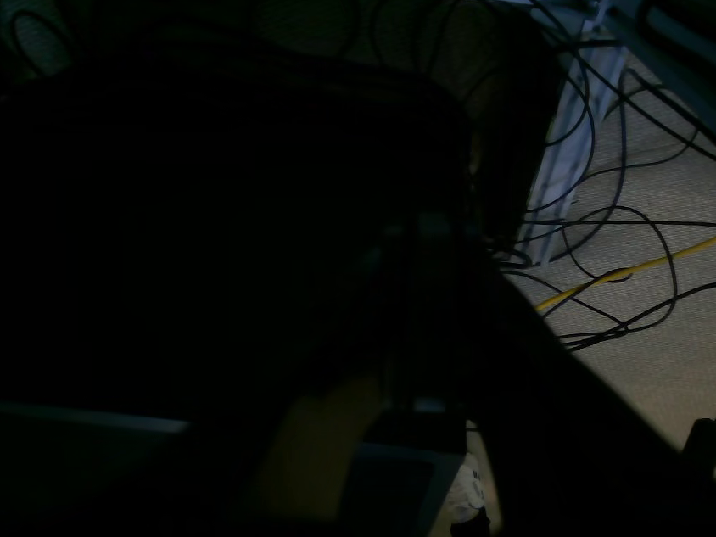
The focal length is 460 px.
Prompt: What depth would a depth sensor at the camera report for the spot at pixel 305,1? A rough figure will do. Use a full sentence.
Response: The camera depth at the spot at pixel 305,1 is 57 centimetres.

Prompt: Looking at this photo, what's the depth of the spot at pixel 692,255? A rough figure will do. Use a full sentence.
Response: In camera coordinates, the spot at pixel 692,255 has a depth of 64 centimetres.

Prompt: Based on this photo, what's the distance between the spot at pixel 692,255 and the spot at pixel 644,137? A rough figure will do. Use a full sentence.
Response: The vector from the spot at pixel 692,255 to the spot at pixel 644,137 has a length of 22 centimetres.

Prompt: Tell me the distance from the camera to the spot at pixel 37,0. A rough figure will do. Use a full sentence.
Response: The distance from the camera to the spot at pixel 37,0 is 65 centimetres.

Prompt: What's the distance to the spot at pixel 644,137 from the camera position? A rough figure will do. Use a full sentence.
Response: The z-distance from the camera to the spot at pixel 644,137 is 55 centimetres.

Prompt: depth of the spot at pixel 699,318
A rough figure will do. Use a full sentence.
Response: Measured from the camera, the spot at pixel 699,318 is 70 centimetres away.

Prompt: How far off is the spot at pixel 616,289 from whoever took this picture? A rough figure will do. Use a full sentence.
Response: The spot at pixel 616,289 is at a depth of 70 centimetres.

